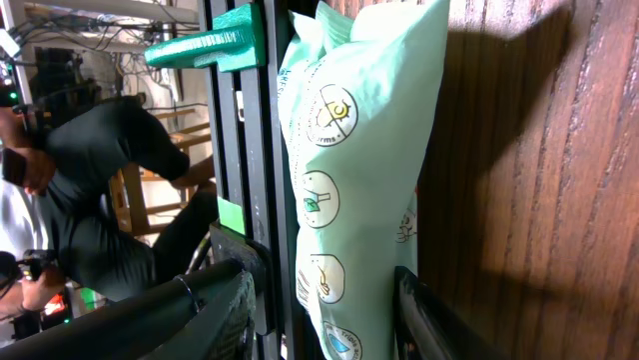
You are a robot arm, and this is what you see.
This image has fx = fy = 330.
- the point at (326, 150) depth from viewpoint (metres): 0.075
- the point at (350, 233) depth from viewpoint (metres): 0.081
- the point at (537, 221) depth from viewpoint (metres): 0.085
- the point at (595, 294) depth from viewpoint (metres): 0.079
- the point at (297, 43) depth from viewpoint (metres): 0.116
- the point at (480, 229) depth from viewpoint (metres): 0.097
